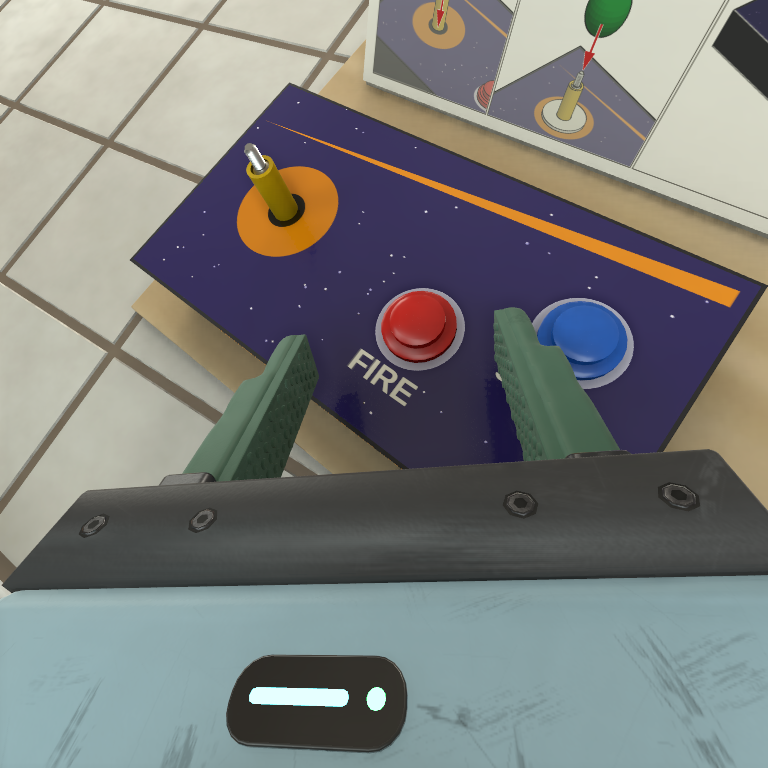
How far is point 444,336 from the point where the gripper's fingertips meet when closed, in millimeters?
34

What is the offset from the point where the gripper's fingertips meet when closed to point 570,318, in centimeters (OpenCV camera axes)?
(7.0, -1.2, 1.2)

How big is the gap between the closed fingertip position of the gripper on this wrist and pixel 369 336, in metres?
0.042

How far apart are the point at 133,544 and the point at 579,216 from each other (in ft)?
0.688

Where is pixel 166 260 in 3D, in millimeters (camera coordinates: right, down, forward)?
(-125, -71, 229)

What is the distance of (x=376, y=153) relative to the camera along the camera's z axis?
22.2 centimetres

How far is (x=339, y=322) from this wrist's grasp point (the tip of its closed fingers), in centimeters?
5.5

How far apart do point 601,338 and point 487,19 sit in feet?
0.729

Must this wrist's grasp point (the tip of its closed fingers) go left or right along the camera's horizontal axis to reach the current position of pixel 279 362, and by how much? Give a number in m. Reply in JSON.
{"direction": "left", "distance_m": 0.042}

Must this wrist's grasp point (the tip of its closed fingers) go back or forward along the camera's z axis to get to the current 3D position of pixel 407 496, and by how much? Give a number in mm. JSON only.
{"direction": "back", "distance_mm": 90}

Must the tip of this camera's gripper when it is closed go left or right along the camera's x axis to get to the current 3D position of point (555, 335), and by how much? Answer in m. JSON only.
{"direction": "right", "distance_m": 0.064}

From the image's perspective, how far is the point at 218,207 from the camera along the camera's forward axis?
233mm

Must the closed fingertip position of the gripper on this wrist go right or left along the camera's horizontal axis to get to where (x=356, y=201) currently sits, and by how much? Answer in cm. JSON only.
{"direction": "left", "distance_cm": 2.1}

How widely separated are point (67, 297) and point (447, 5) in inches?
13.77

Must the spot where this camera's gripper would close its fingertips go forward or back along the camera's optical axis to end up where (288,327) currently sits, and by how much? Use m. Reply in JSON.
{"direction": "forward", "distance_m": 0.049}

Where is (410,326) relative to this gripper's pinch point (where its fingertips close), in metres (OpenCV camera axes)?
(0.005, -0.011, 0.024)

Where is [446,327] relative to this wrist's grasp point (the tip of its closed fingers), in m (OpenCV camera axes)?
(0.022, -0.011, 0.027)

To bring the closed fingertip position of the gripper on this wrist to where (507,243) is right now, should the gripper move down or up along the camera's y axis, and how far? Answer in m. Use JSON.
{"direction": "up", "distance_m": 0.053}

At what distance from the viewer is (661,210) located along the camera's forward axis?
9.48 inches

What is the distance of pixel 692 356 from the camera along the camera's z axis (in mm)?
161
